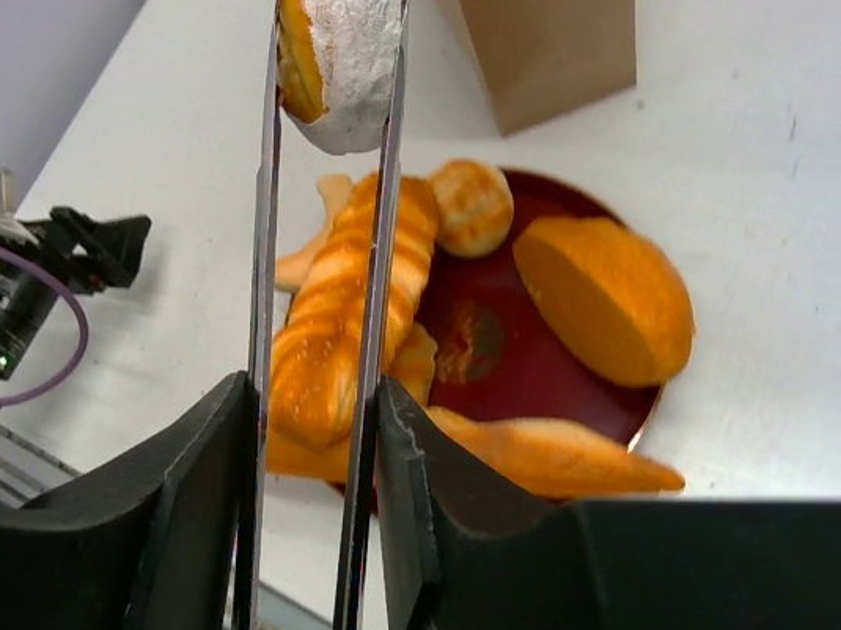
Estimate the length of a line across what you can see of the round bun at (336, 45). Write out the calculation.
Actual span ≈ 2.8 cm
Endpoints: (279, 45), (398, 45)
Span in the image = 398 - 279 = 119 px
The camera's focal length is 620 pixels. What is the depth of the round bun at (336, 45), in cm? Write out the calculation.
Depth = focal length * actual span / span in the image = 620 * 2.8 / 119 = 14.6 cm
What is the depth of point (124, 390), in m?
0.62
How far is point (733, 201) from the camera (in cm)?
45.8
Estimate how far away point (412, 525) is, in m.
0.08
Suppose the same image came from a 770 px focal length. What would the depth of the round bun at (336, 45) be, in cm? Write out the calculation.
Depth = focal length * actual span / span in the image = 770 * 2.8 / 119 = 18.1 cm
